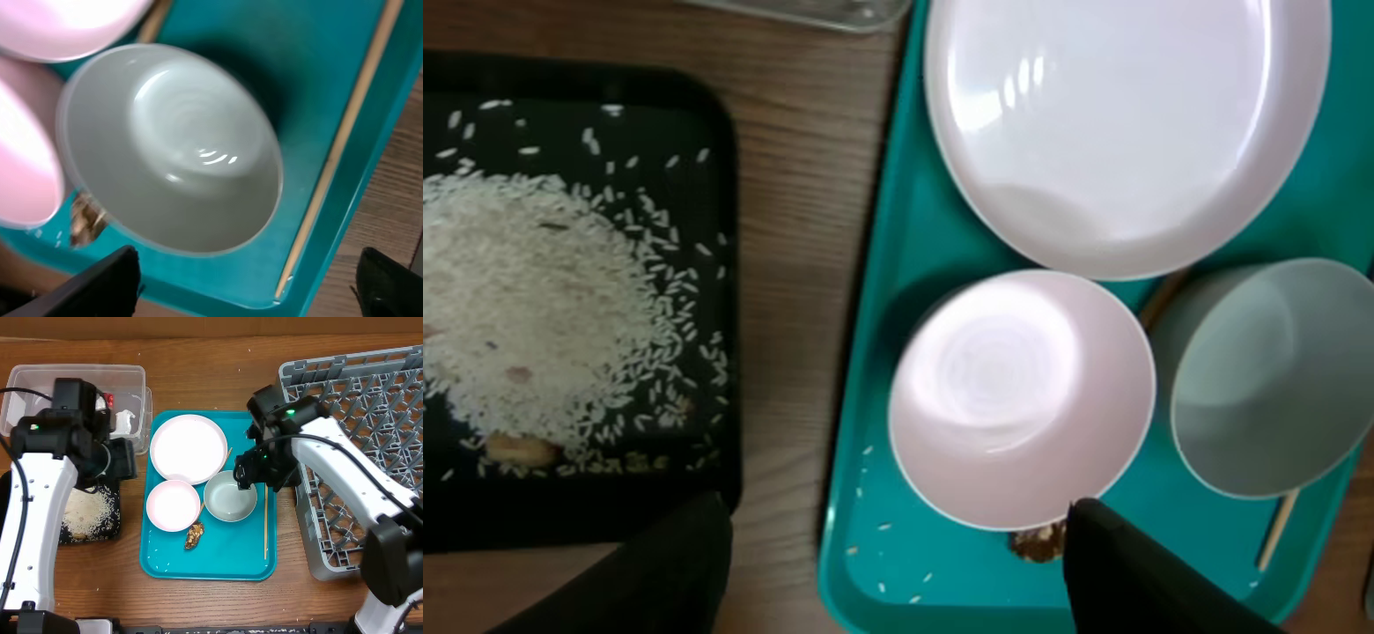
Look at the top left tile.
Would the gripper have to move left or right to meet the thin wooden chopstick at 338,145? right
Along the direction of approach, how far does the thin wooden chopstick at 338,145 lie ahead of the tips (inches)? 3.2
